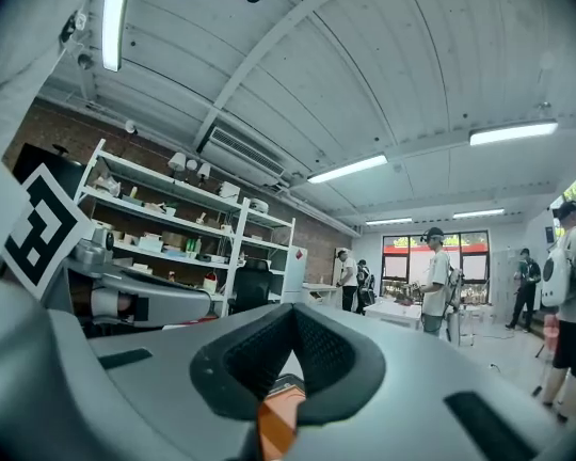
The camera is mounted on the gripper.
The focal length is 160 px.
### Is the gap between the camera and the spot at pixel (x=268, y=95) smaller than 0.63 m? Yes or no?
no

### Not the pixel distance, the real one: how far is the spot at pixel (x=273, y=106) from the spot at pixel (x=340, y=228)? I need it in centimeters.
403.0

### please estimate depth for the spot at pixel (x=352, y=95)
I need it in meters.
1.313

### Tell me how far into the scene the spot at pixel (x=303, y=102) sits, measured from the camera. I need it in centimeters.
154.5

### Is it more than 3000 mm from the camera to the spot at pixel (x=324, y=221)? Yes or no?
yes

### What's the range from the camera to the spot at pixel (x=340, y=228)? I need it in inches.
193.5

